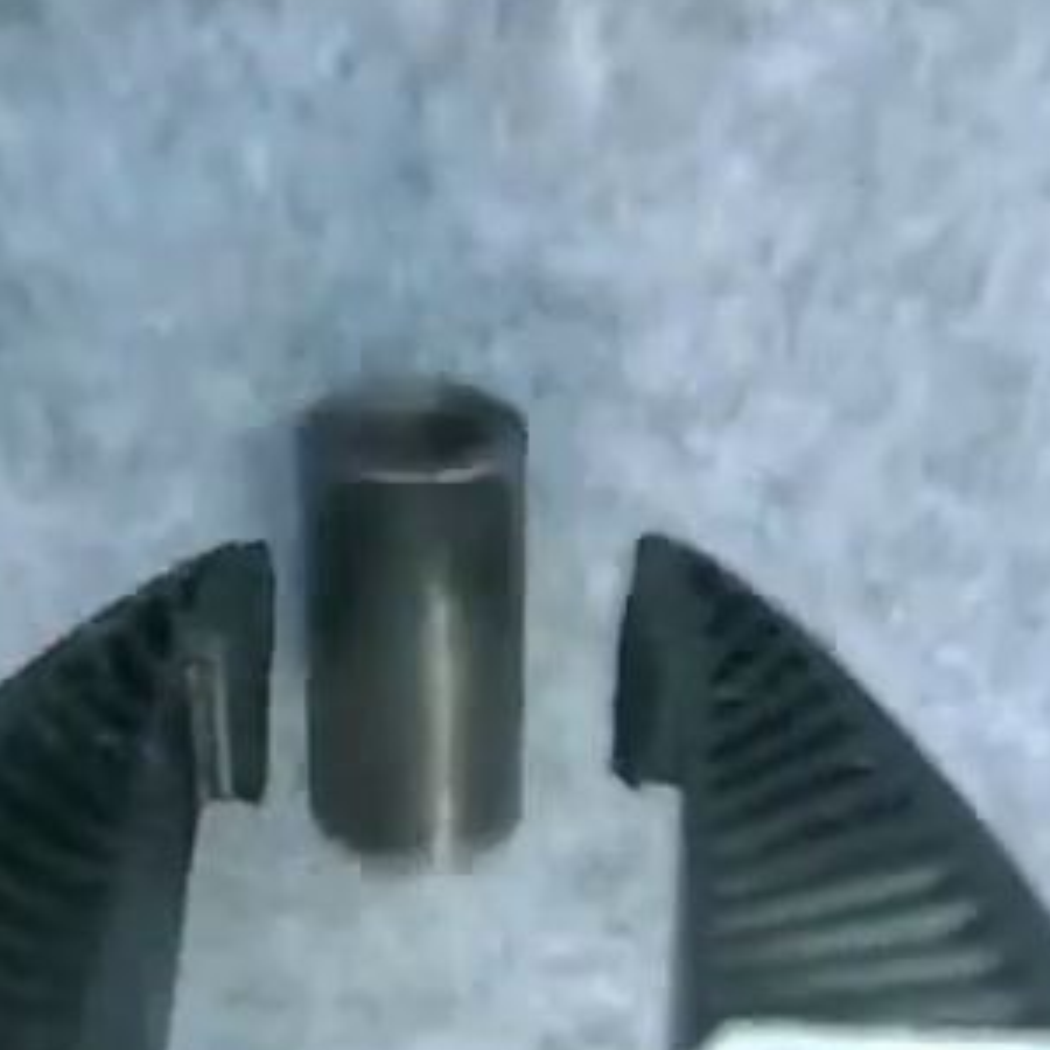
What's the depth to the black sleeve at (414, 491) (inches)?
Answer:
4.3 inches.
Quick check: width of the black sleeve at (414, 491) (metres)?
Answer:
0.016 metres.
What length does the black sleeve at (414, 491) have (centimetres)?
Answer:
3.6 centimetres.
